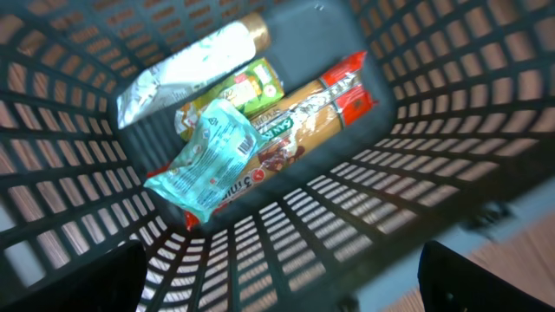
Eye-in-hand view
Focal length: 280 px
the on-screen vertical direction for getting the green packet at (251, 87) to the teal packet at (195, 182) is down
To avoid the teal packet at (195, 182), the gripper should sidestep right.
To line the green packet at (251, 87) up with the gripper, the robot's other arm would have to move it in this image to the right.
